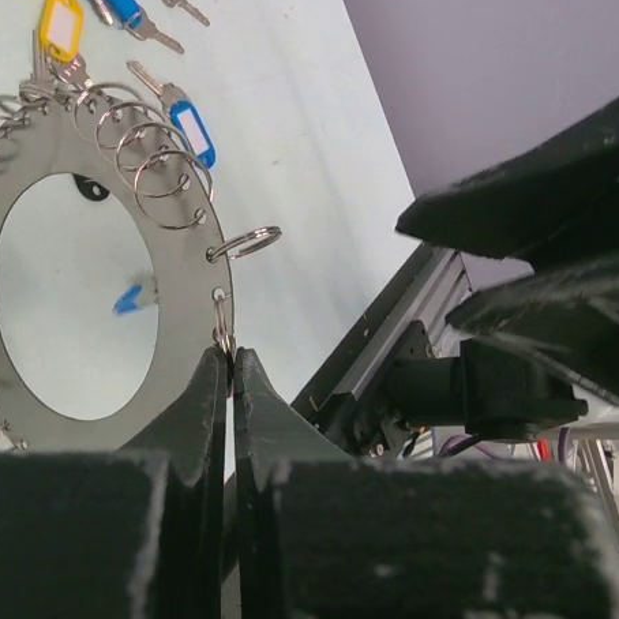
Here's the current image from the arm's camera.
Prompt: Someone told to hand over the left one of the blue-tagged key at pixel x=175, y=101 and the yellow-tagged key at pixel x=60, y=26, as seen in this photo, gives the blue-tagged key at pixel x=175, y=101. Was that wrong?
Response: yes

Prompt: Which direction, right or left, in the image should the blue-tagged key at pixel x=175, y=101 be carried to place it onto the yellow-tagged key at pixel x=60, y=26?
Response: left

